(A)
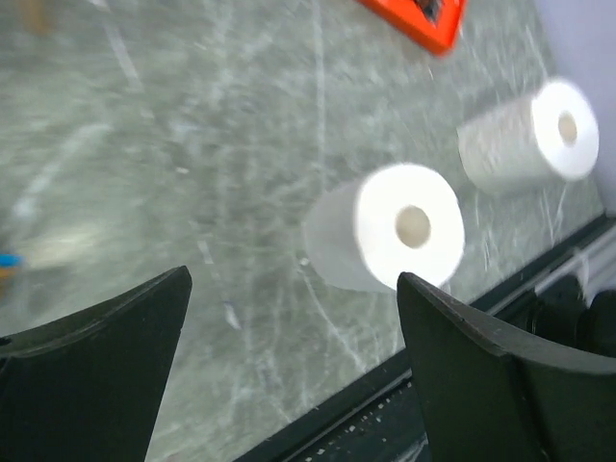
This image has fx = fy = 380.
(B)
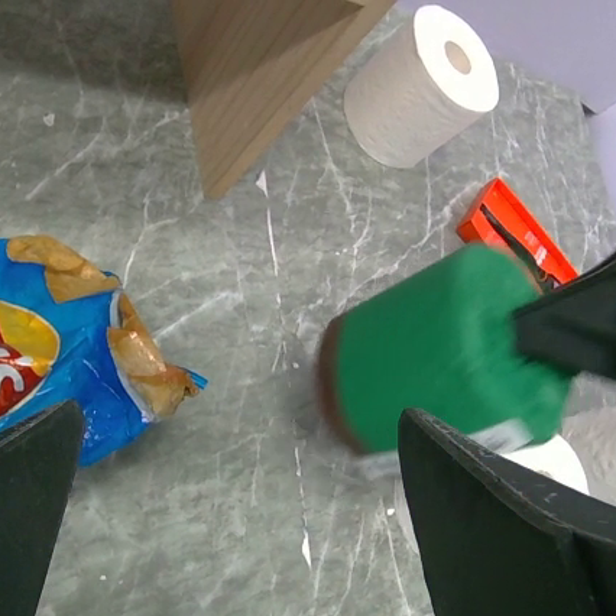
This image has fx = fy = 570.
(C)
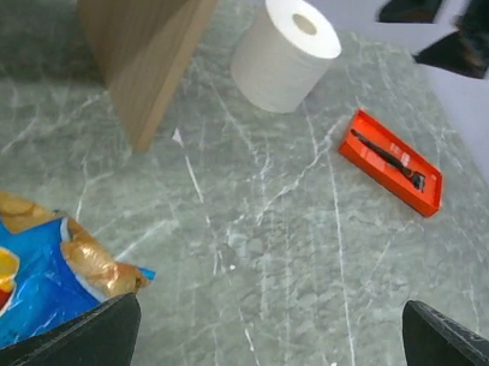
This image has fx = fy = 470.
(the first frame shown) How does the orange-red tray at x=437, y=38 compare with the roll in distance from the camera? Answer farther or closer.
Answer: Farther.
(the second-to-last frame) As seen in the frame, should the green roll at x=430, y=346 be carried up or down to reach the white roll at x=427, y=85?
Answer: Up.
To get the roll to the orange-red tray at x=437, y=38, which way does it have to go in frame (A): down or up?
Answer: Up.
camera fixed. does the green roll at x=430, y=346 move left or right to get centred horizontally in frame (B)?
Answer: Left.
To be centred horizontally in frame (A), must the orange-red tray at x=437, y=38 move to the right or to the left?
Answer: Left.
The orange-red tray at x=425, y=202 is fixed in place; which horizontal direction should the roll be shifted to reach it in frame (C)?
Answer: Right.
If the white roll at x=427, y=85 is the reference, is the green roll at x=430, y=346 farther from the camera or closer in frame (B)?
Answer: Closer.
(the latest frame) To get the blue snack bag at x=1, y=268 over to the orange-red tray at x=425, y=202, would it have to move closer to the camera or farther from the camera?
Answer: Farther.
